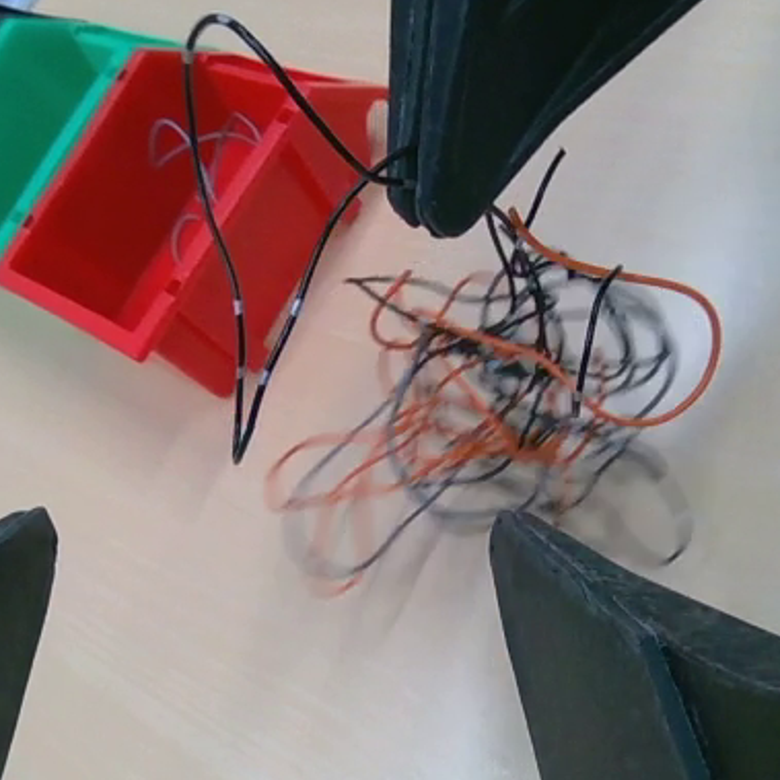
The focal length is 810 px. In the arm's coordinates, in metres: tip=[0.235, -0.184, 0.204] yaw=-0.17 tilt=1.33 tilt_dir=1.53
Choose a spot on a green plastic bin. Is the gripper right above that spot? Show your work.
Green plastic bin: at (5, 132)
Where the gripper would land: (514, 660)
Gap right in the picture ≈ -0.260 m
Gap up in the picture ≈ 0.322 m
Picture right, in the arm's axes = (cos(yaw), sin(yaw)) = (cos(-0.17), sin(-0.17)) = (0.986, -0.169)
Picture up, in the arm's axes = (-sin(yaw), cos(yaw)) = (0.169, 0.986)
Move = gap right × picture right + gap up × picture up = -0.260 × (0.986, -0.169) + 0.322 × (0.169, 0.986) = (-0.202, 0.361) m
Target = tip + move = (0.235, -0.184) + (-0.202, 0.361) = (0.033, 0.177) m
Distance to move = √((-0.202)² + 0.361²) = 0.414 m
Lined up (within 0.02 m)? 0.414 ≥ 0.02, so no
